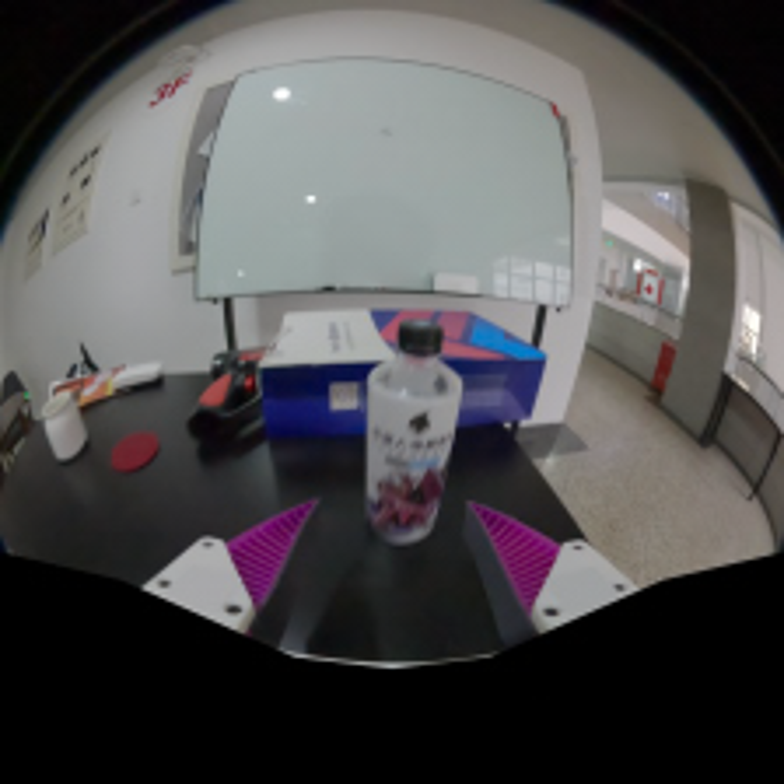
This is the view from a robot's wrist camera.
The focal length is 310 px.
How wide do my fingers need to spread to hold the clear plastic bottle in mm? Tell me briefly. Width-wise, the clear plastic bottle comes in at 59 millimetres.
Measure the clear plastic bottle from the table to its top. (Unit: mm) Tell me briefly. In this pose, the height of the clear plastic bottle is 188 millimetres.
